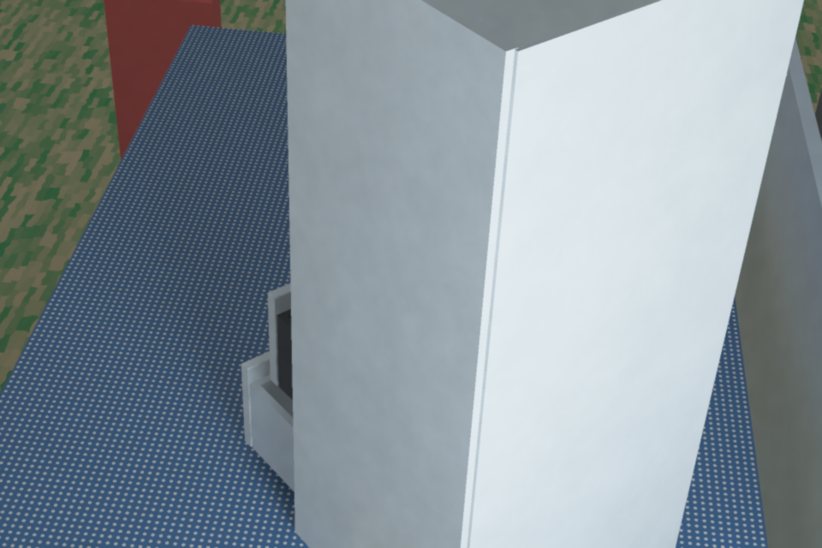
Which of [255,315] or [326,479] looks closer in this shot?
[326,479]

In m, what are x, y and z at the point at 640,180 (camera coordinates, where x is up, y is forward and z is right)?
(0.071, 1.026, 0.174)

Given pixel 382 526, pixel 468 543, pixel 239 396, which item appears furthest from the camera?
pixel 239 396

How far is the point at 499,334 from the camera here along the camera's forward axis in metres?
1.013

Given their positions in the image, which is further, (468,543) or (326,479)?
(326,479)

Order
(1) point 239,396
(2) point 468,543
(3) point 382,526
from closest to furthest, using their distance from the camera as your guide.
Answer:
(2) point 468,543 → (3) point 382,526 → (1) point 239,396

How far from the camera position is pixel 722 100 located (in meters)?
1.041

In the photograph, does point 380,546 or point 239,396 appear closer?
point 380,546

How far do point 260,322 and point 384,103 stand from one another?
745 mm

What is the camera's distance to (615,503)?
4.194ft

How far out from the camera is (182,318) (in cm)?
169.7

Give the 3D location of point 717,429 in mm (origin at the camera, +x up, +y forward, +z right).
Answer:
(-180, 1576, 356)

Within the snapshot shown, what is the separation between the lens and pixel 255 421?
4.819 ft

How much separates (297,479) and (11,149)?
2.334m

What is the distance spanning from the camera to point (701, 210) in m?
1.105

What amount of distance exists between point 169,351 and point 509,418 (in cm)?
67.5

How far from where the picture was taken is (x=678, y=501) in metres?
1.366

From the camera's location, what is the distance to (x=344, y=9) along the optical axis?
0.994 metres

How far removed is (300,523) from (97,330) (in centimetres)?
42.2

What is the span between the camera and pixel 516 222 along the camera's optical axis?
37.59 inches

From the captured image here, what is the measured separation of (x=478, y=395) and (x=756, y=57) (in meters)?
0.335

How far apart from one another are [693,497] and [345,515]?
1.356 ft

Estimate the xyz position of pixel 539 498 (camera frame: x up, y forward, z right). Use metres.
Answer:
(-0.195, 1.181, 0.111)
